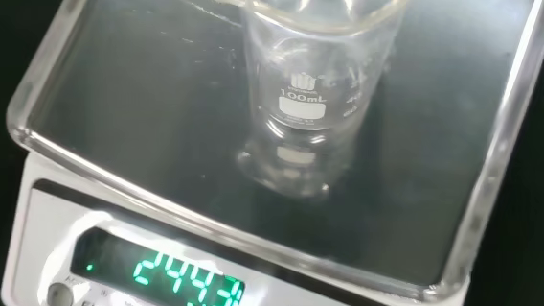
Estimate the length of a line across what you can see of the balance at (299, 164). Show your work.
True size ≈ 18.5 cm
Endpoints: (25, 75), (484, 224)
Apparent size = sqrt((484 - 25)^2 + (224 - 75)^2) = 483 px
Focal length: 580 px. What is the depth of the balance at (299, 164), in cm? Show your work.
Depth = focal length * true size / apparent size = 580 * 18.5 / 483 = 22.2 cm
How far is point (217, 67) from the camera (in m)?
0.24
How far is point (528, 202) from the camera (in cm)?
28.9
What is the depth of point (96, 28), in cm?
24.5
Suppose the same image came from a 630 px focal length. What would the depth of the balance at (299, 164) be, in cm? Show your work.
Depth = focal length * true size / apparent size = 630 * 18.5 / 483 = 24.1 cm
